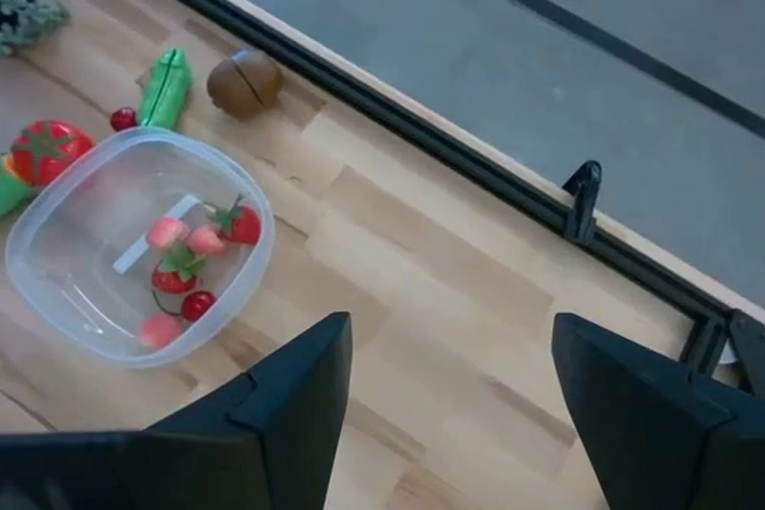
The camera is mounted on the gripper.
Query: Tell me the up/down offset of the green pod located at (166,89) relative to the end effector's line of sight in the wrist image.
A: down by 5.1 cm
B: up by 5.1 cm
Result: B
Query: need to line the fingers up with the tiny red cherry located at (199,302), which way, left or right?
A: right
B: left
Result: B
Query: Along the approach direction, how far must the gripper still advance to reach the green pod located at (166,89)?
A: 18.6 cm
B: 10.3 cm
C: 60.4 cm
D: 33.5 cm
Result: D
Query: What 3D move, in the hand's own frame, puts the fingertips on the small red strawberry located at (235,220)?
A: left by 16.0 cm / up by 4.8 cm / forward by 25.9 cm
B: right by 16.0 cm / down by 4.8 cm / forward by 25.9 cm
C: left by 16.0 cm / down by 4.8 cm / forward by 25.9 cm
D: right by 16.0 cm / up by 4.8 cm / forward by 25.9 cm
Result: C
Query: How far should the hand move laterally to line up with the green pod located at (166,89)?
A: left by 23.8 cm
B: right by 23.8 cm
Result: A
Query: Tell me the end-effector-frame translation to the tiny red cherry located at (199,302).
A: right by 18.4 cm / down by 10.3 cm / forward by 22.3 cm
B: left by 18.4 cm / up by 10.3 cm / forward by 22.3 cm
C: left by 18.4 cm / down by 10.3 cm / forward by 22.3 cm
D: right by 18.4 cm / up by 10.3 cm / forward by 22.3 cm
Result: C
